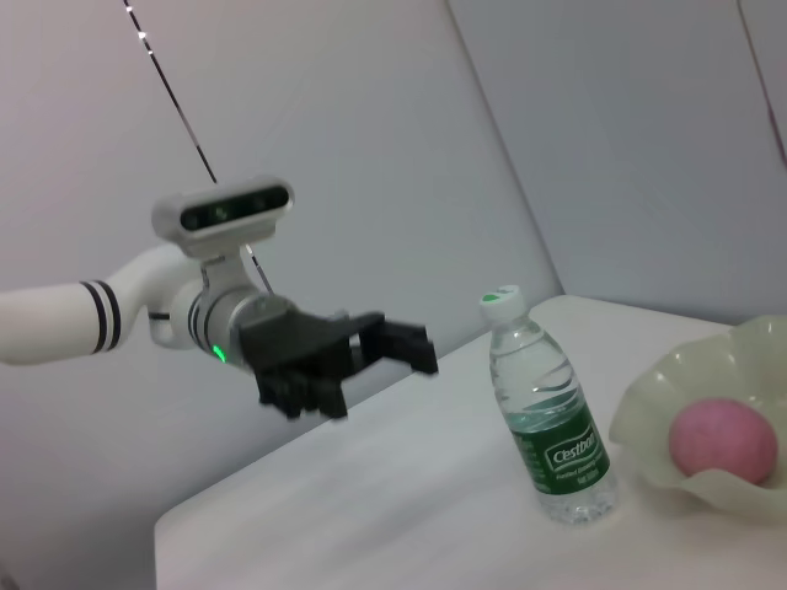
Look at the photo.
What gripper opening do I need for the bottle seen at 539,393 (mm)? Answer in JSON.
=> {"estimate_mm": 57}
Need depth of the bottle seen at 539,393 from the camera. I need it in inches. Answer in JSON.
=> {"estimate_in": 20.0}
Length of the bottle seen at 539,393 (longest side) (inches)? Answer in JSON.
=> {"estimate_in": 7.1}
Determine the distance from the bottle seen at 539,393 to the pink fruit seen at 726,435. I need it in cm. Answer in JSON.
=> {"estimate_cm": 11.8}
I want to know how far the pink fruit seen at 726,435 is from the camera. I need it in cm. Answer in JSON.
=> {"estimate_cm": 47.6}
